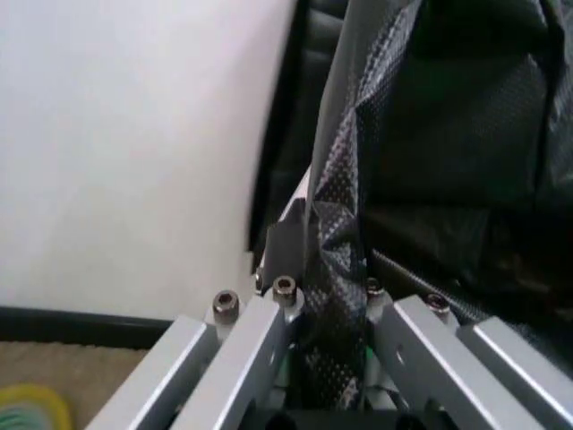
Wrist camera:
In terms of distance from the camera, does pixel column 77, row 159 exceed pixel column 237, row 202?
Nope
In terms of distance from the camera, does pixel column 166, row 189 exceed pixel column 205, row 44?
Yep
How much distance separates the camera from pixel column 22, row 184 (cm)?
31.7 cm
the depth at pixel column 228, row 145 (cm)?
35.0 cm
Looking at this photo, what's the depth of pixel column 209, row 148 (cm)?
34.6 cm
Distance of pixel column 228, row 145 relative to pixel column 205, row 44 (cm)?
8.8 cm
